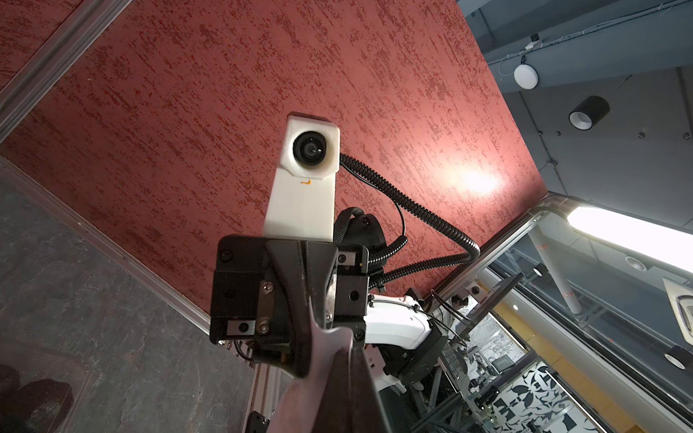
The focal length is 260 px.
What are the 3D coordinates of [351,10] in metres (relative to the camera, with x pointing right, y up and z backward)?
(0.012, 0.432, -0.582)

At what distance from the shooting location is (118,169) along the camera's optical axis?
60.7cm

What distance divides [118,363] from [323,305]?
21.08 inches

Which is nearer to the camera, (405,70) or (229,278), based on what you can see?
(229,278)

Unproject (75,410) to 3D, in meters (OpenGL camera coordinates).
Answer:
(-0.320, -0.215, -0.317)

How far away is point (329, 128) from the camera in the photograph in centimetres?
15.6

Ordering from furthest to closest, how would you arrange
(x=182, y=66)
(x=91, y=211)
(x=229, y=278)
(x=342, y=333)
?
(x=91, y=211) > (x=182, y=66) > (x=229, y=278) > (x=342, y=333)

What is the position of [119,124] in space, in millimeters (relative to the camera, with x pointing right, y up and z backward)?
(-497, 190, -581)

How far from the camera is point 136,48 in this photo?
545mm

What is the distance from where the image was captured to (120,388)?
43.1 centimetres

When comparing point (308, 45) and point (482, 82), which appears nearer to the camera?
point (308, 45)

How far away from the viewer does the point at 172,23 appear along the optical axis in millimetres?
541

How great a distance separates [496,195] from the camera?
77.7 centimetres

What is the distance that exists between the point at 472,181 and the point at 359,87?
1.323ft

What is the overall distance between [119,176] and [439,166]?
2.588 feet

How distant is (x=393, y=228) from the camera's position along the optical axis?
0.750 m

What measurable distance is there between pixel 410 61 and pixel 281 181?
0.604 metres

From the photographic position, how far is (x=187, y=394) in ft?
1.675

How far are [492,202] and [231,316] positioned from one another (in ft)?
2.650

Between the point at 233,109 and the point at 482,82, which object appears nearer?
the point at 233,109

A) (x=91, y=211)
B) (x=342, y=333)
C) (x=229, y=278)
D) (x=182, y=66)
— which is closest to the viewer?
(x=342, y=333)

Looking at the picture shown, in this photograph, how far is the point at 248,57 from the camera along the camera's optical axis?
0.580 metres

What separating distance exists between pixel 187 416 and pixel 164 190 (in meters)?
0.452
